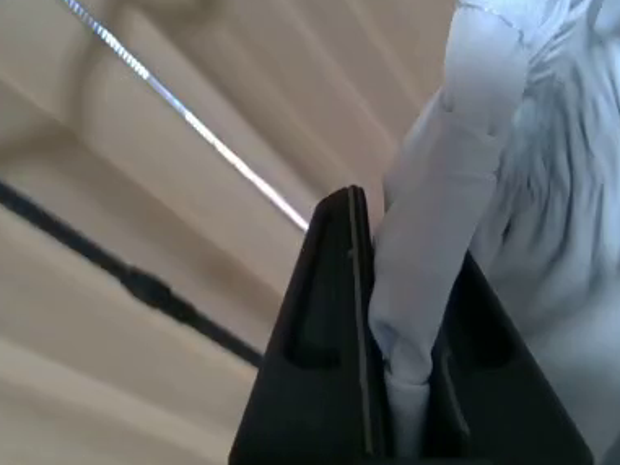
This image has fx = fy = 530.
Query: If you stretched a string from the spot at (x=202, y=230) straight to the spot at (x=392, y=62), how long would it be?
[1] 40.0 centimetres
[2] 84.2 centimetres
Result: 1
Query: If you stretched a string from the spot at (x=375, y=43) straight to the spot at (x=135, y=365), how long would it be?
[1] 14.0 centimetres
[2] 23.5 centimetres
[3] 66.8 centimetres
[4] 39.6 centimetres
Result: 3
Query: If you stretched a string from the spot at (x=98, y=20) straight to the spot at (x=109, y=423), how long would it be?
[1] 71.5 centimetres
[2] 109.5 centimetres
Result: 1
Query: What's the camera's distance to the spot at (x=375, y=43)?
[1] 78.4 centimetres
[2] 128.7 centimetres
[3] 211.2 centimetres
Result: 1
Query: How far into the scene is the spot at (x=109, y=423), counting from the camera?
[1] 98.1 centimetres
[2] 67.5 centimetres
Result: 1
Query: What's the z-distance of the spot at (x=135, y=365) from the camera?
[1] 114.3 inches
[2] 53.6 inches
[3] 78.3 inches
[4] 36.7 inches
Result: 4
